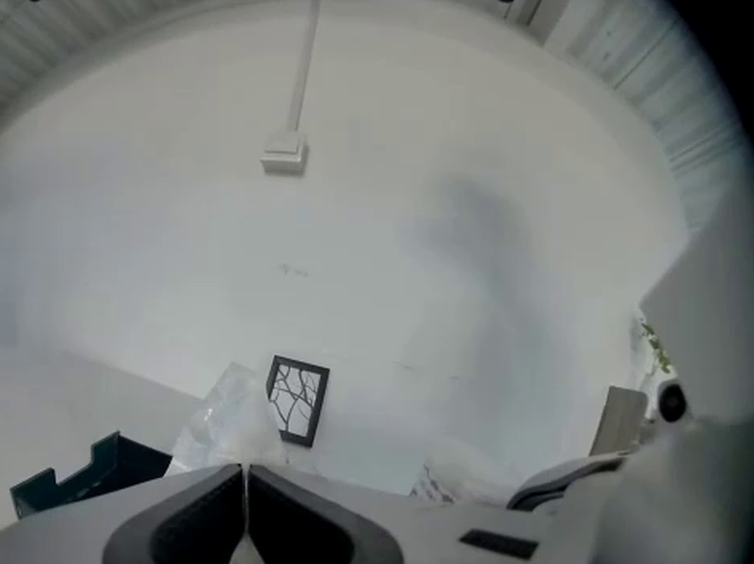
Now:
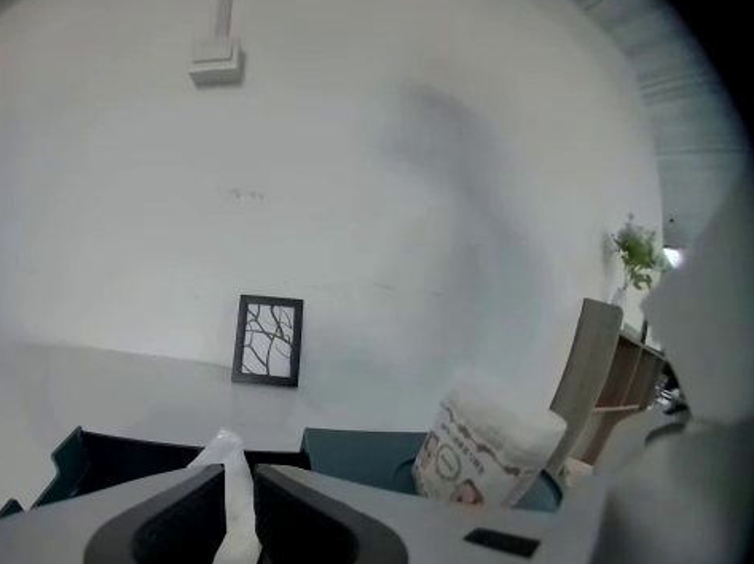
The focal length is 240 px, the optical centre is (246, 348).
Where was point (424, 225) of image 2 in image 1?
[449, 312]
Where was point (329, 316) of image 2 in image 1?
[352, 387]
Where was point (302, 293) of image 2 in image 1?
[329, 363]
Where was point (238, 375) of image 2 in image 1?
hidden
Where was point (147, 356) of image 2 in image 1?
[181, 392]
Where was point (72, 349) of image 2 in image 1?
[116, 370]
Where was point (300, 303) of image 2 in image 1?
[326, 371]
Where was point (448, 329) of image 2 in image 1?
[466, 412]
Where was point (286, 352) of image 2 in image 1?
[306, 414]
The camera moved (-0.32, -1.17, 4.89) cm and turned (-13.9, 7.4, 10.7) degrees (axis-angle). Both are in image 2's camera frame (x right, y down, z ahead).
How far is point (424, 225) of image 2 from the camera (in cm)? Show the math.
Same point in image 1: (449, 312)
Lens distortion: too large to triangulate
Depth by eye ~ 35.1 cm
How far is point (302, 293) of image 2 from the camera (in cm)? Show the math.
Same point in image 1: (329, 363)
Lens distortion: small
Without the rotation = (329, 363) rotated by (13.9, -7.4, -10.7) degrees = (293, 292)
Disparity in x = 293 - 302 = -9 px, too small to triangulate
Depth by eye ~ 41.5 cm
